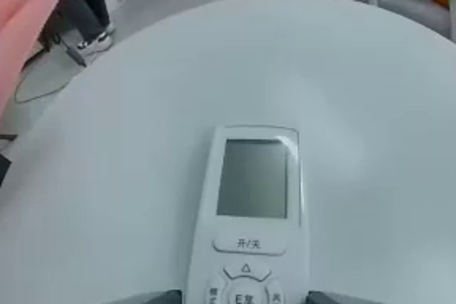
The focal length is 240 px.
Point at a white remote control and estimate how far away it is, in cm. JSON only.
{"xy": [244, 269], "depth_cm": 10.7}
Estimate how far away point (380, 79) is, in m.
0.147
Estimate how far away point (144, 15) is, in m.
1.328
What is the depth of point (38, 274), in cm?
10.9
